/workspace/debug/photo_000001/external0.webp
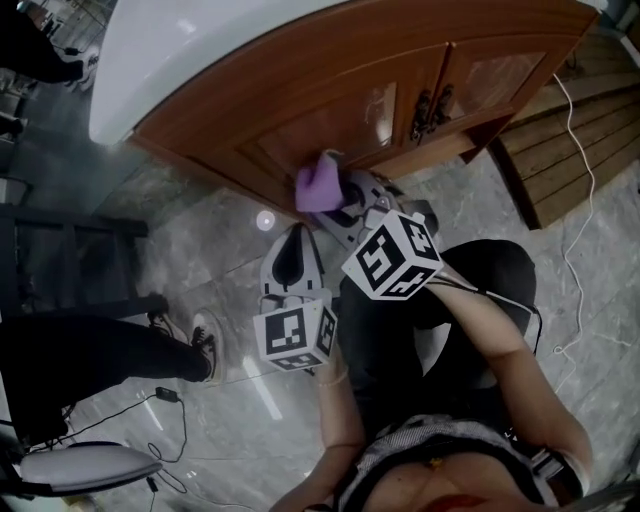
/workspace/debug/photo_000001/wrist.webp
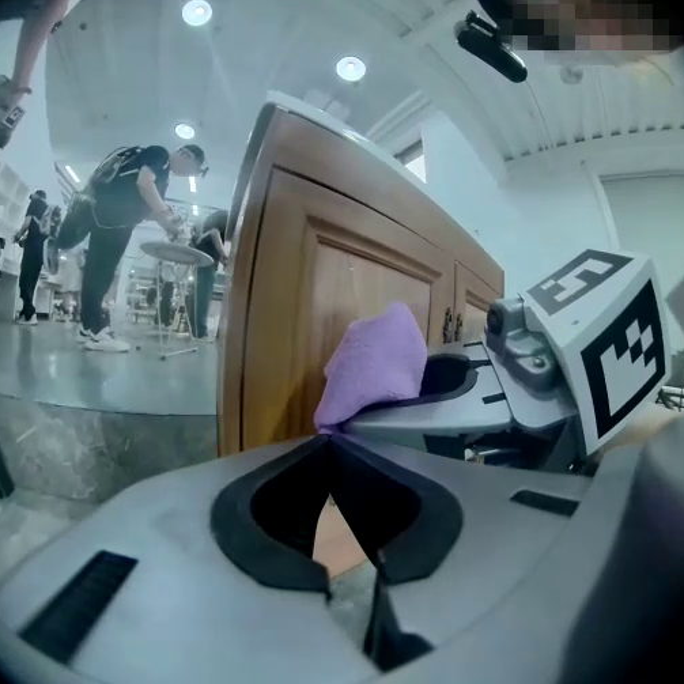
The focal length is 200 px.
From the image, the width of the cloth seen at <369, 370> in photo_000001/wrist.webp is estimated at 2 inches.
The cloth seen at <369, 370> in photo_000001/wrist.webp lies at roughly 5 inches from the camera.
